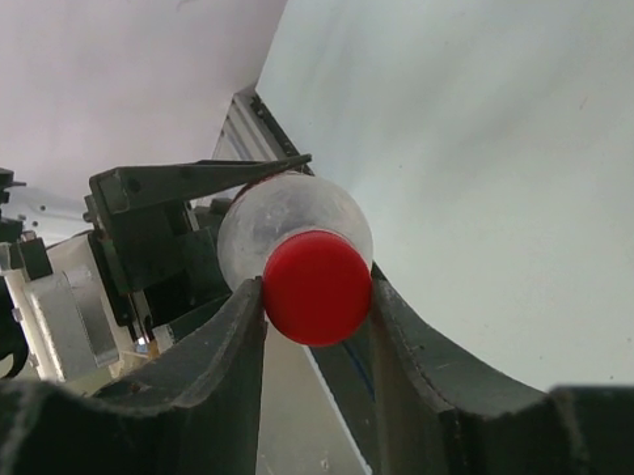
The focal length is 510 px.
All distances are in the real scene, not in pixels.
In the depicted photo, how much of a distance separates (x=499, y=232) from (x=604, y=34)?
16.0 centimetres

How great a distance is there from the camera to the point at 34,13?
64.6 cm

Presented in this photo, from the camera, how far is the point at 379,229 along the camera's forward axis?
53.6cm

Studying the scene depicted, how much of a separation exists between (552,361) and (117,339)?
0.299m

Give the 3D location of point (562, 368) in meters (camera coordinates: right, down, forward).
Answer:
(0.176, 0.094, 0.364)

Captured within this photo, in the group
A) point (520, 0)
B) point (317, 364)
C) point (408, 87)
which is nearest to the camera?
point (520, 0)

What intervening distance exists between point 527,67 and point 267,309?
34.1 centimetres

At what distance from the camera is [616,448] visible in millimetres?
32

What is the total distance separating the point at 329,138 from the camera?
614 millimetres

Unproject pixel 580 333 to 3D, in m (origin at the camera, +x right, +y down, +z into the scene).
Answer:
(0.184, 0.067, 0.353)

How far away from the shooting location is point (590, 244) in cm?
34.9

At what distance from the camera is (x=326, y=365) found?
591 mm

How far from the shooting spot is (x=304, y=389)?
632mm

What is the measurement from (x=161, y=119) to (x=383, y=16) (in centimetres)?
42.4

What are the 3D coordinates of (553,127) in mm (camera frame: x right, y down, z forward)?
(175, -82, 374)

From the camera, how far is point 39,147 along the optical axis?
30.08 inches

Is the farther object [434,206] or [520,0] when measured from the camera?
[434,206]

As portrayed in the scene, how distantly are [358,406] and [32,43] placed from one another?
615 mm

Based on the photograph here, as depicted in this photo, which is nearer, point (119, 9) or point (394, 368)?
point (394, 368)

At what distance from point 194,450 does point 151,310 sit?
0.675ft

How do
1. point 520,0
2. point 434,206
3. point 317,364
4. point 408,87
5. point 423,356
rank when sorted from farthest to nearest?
point 317,364 > point 408,87 > point 434,206 > point 520,0 > point 423,356

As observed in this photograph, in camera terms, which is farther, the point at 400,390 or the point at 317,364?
the point at 317,364

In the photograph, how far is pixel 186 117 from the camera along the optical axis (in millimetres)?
832
